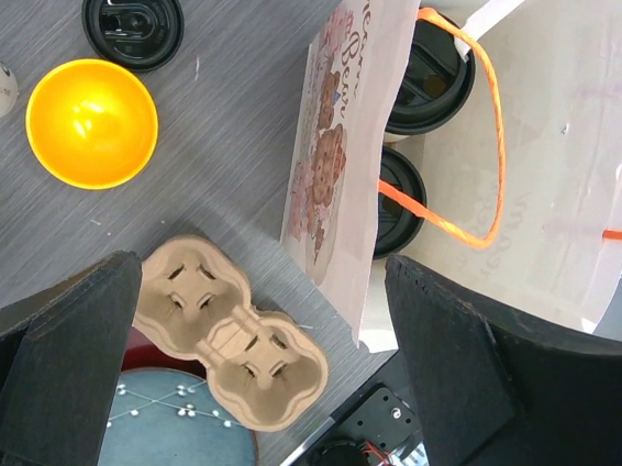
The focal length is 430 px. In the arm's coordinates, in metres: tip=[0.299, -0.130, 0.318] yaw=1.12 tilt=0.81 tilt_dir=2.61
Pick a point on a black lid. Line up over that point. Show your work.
Black lid: at (132, 11)
Where the gripper would land: (240, 203)
Offset right in the image ≈ -0.094 m
Offset up in the image ≈ 0.174 m
Image right, in the arm's axes = (cos(yaw), sin(yaw)) = (cos(1.12), sin(1.12)) = (0.436, 0.900)
Image up, in the arm's axes = (-sin(yaw), cos(yaw)) = (-0.900, 0.436)
Move = offset right * image right + offset up * image up = -0.094 * (0.436, 0.900) + 0.174 * (-0.900, 0.436) = (-0.198, -0.009) m
New position = tip + move = (0.299, -0.130) + (-0.198, -0.009) = (0.101, -0.139) m
Distance to move = sqrt((-0.198)^2 + (-0.009)^2) = 0.198 m
Lined up already (within 0.02 m)? 0.198 >= 0.02, so no
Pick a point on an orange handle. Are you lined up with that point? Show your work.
Orange handle: at (428, 14)
Where the gripper would land: (240, 203)
Offset right in the image ≈ 0.075 m
Offset up in the image ≈ 0.098 m
Image right, in the arm's axes = (cos(yaw), sin(yaw)) = (cos(1.12), sin(1.12)) = (0.436, 0.900)
Image up, in the arm's axes = (-sin(yaw), cos(yaw)) = (-0.900, 0.436)
Move = offset right * image right + offset up * image up = 0.075 * (0.436, 0.900) + 0.098 * (-0.900, 0.436) = (-0.056, 0.110) m
New position = tip + move = (0.299, -0.130) + (-0.056, 0.110) = (0.243, -0.020) m
Distance to move = sqrt((-0.056)^2 + 0.110^2) = 0.123 m
Lined up (within 0.02 m)? 0.123 >= 0.02, so no
